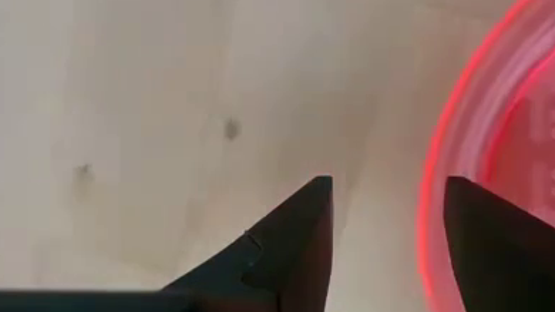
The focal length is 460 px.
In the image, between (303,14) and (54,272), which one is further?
(54,272)

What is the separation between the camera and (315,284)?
81mm

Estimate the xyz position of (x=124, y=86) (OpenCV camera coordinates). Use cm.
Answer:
(-4.4, -2.1, 14.2)

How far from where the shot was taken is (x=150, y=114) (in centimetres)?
14.3

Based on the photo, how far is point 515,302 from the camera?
7.0cm

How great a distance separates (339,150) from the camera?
0.130 metres

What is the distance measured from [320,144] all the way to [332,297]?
4.7 cm

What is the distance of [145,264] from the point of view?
0.156 meters

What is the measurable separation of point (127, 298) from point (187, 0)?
10.8 cm

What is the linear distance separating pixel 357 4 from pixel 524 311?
84 mm

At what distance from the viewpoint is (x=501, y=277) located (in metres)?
0.074

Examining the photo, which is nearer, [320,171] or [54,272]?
[320,171]

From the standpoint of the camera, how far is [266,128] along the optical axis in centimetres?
13.4

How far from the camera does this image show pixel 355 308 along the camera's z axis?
141 millimetres

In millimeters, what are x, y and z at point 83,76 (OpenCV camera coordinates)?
(-57, -24, 145)

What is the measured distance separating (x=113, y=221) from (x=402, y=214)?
9.0cm

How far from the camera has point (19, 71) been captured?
15.0 cm

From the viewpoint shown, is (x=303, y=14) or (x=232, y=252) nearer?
(x=232, y=252)

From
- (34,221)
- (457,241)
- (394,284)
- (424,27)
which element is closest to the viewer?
(457,241)

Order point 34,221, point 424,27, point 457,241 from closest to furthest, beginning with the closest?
point 457,241 → point 424,27 → point 34,221

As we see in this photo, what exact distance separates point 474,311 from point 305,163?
0.203 ft

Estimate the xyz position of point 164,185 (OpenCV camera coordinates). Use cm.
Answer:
(-3.3, 0.9, 14.7)

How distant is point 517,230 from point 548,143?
53mm
